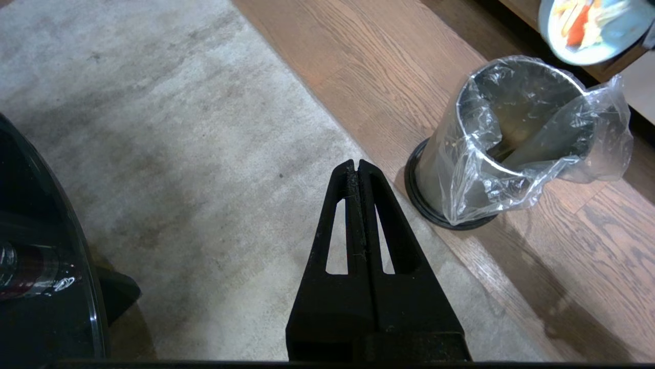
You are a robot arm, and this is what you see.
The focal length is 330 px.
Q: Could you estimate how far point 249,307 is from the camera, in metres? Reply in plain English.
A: Along the camera's viewing axis, point 249,307 is 0.686 m out.
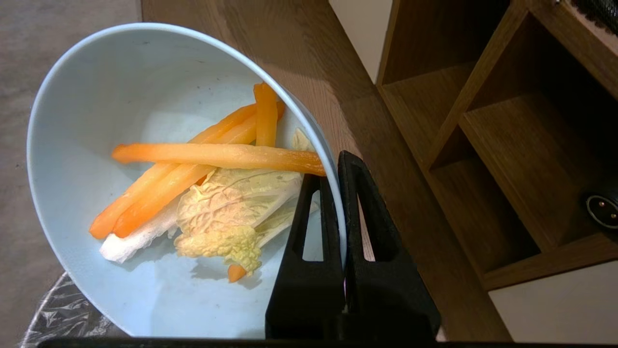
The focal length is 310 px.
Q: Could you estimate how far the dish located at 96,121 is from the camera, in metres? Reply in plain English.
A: Along the camera's viewing axis, the dish located at 96,121 is 0.122 m out.
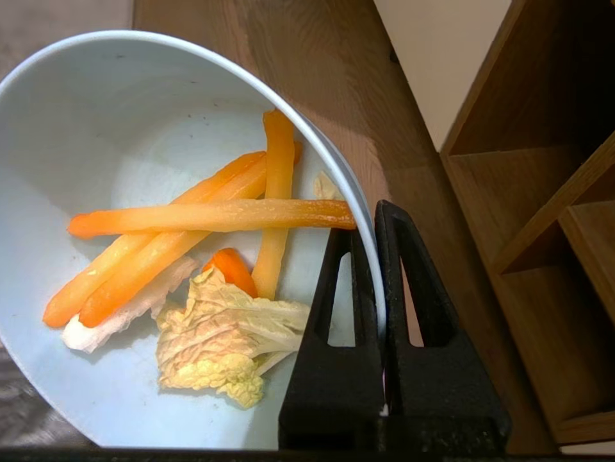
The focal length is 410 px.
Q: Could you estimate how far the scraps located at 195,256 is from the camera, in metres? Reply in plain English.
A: Along the camera's viewing axis, the scraps located at 195,256 is 0.142 m out.
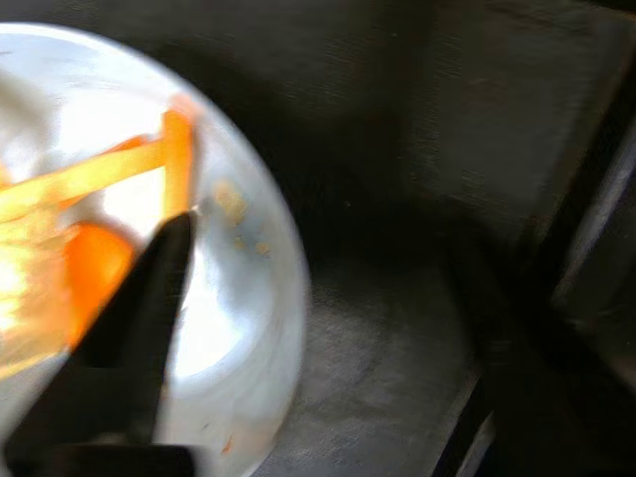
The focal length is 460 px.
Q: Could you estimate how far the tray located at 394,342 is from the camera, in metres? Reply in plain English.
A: Along the camera's viewing axis, the tray located at 394,342 is 0.140 m out.
